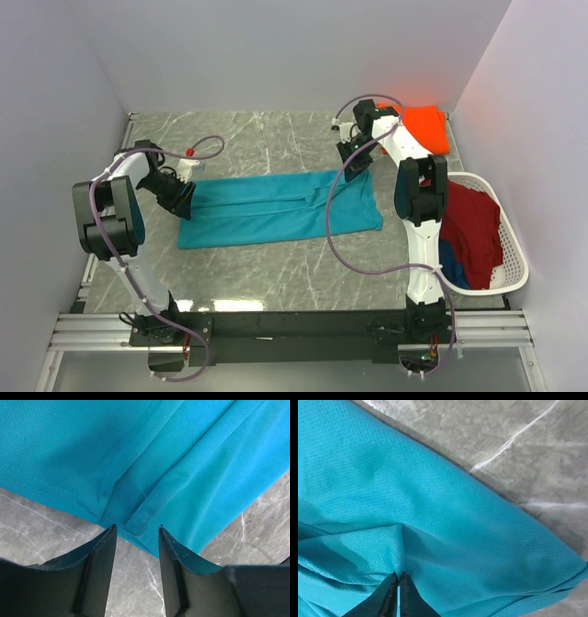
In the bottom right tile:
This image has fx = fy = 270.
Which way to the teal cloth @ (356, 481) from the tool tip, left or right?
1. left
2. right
1
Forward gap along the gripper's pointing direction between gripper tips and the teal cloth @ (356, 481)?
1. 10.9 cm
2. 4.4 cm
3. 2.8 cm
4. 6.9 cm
2
